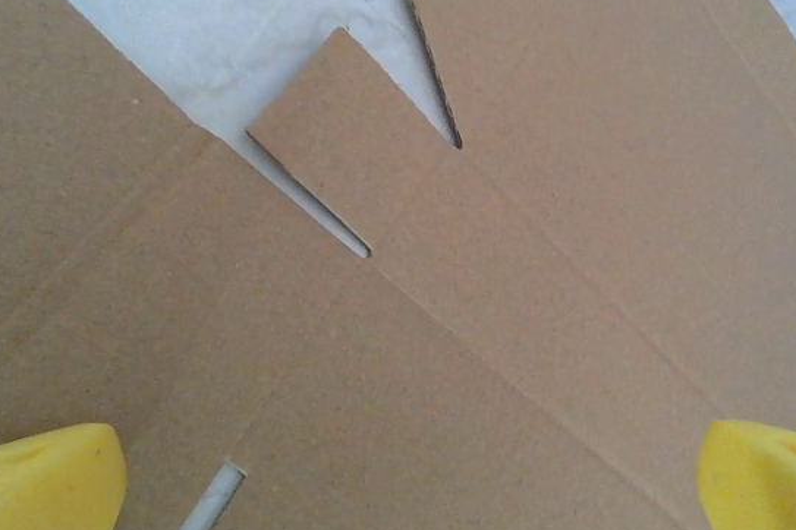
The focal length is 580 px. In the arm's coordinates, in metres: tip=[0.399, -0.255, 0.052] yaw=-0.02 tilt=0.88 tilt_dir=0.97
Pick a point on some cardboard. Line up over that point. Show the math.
Cardboard: at (427, 322)
Going straight down, the gripper lands at: (324, 439)
Gap right in the picture ≈ 0.025 m
Gap up in the picture ≈ 0.026 m
Picture right, in the arm's axes = (cos(yaw), sin(yaw)) = (cos(-0.02), sin(-0.02)) = (1.000, -0.020)
Picture up, in the arm's axes = (-sin(yaw), cos(yaw)) = (0.020, 1.000)
Move = gap right * picture right + gap up * picture up = 0.025 * (1.000, -0.020) + 0.026 * (0.020, 1.000) = (0.026, 0.025) m
Goal = tip + move = (0.399, -0.255) + (0.026, 0.025) = (0.425, -0.230) m
Distance to move = sqrt(0.026^2 + 0.025^2) = 0.036 m
Lined up already (within 0.02 m)? 0.036 >= 0.02, so no
